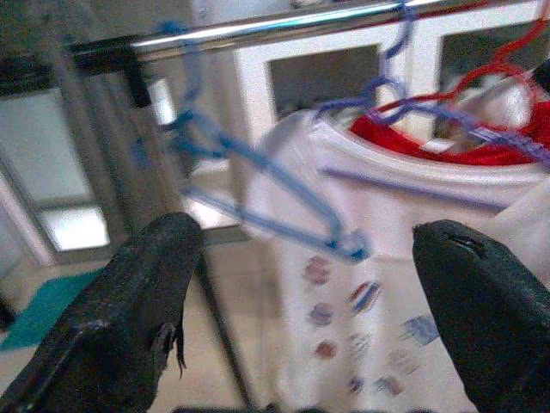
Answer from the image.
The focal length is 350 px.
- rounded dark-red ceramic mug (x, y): can't see any rounded dark-red ceramic mug
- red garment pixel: column 483, row 156
